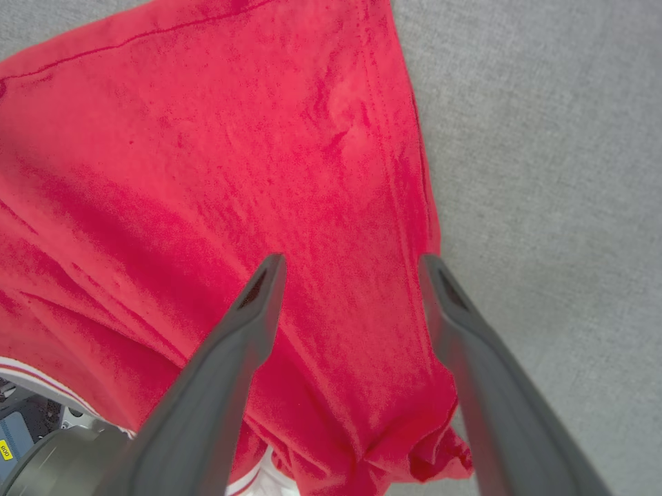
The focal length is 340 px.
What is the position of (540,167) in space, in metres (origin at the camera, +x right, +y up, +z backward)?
(0.107, 0.041, -0.166)

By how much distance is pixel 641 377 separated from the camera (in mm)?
184

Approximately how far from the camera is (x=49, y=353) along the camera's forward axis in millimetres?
219

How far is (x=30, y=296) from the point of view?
20.0 centimetres

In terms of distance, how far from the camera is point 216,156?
0.176 m

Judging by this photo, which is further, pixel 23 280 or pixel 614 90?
pixel 23 280

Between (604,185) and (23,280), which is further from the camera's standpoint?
(23,280)

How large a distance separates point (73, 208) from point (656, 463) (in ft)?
1.253

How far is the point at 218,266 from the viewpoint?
0.605 ft

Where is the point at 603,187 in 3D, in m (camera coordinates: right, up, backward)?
(0.141, 0.031, -0.165)

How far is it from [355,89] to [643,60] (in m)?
0.146

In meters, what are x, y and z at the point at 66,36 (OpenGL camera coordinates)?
(-0.135, 0.109, -0.170)

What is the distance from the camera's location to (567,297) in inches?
6.95

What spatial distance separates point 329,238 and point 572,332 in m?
0.145

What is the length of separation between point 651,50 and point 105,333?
0.336 meters

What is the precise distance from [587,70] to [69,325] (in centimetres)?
31.7

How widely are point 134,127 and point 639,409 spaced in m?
0.329

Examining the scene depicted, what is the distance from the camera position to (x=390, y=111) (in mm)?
161

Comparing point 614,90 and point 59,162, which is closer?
point 614,90

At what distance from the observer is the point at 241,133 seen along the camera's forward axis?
6.81 inches

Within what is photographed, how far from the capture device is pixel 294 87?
16.5 centimetres
